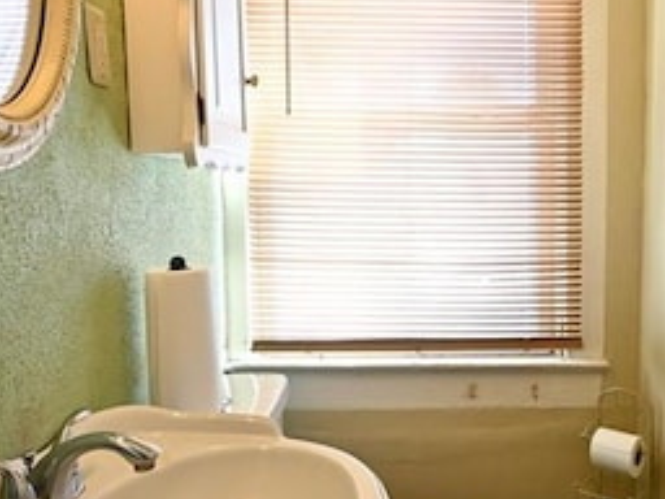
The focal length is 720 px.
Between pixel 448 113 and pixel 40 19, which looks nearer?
pixel 40 19

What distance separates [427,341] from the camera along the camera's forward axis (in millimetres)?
2093

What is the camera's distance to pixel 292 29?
2.07 m

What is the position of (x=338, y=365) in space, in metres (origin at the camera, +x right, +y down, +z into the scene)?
(0.03, 0.33, 2.07)

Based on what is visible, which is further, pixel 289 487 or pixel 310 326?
pixel 310 326

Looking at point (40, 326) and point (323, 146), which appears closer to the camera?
point (40, 326)

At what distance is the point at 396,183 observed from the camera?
2.06 m

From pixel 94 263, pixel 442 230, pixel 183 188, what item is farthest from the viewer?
pixel 442 230

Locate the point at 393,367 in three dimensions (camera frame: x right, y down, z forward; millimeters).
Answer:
(186, 335, 2056)

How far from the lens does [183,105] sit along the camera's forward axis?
138 cm

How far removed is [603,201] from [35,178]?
1.50m

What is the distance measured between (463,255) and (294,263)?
488 millimetres

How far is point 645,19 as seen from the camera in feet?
6.33

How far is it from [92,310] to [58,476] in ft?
1.22

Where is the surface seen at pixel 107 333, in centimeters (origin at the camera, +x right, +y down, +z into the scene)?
(-37, 14, 130)

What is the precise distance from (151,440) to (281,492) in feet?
0.75

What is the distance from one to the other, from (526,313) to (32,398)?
4.58ft

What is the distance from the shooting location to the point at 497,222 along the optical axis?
6.69ft

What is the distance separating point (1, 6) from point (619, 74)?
62.2 inches

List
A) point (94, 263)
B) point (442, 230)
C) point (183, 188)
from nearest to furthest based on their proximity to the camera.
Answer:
point (94, 263) < point (183, 188) < point (442, 230)

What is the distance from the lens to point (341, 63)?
2052 mm

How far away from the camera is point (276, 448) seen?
108 cm

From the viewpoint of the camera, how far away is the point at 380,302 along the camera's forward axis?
2.10 m
